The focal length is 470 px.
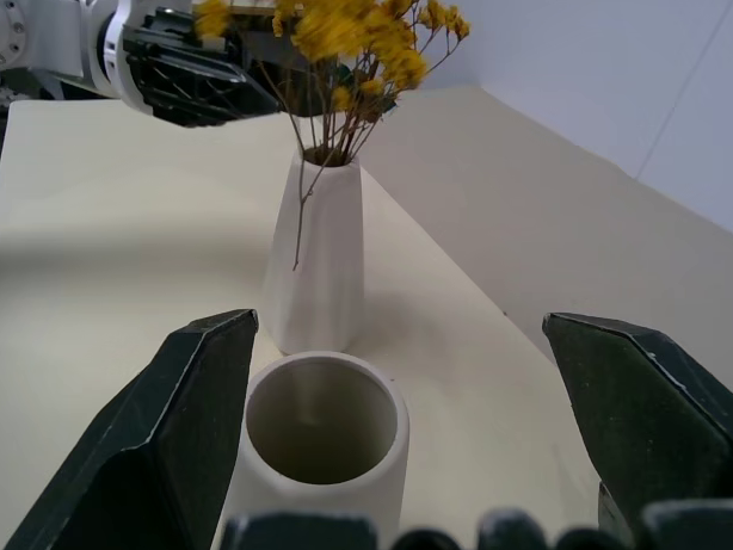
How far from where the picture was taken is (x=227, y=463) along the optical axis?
0.270ft

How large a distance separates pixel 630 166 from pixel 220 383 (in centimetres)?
73.4

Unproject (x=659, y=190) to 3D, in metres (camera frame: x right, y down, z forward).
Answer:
(0.399, -0.115, 0.638)

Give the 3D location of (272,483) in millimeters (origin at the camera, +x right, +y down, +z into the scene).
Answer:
(-29, 64, 143)

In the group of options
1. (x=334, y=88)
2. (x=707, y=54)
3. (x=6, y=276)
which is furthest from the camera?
(x=707, y=54)

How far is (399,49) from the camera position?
18.9cm

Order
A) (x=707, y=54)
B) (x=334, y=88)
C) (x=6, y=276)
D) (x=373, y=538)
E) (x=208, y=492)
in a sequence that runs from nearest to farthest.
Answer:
(x=373, y=538) < (x=208, y=492) < (x=334, y=88) < (x=6, y=276) < (x=707, y=54)

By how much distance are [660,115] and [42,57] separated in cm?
68.4

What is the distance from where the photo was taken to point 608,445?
0.080m

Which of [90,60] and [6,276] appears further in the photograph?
[6,276]

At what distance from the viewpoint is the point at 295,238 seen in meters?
0.298

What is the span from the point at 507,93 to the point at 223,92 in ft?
2.320

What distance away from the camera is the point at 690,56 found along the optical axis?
57.7 cm

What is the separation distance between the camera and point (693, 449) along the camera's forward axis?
62 mm

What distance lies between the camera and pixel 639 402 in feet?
0.236

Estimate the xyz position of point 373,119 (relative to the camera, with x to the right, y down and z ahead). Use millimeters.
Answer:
(4, -87, 264)

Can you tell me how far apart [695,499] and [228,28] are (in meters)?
0.223

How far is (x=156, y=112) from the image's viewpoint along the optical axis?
27.8cm

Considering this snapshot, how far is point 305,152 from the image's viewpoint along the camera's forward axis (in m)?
0.286

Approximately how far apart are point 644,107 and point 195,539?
2.460 ft

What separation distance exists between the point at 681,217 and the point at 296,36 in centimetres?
65.7

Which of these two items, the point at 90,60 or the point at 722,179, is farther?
the point at 722,179

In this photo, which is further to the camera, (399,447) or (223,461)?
(399,447)
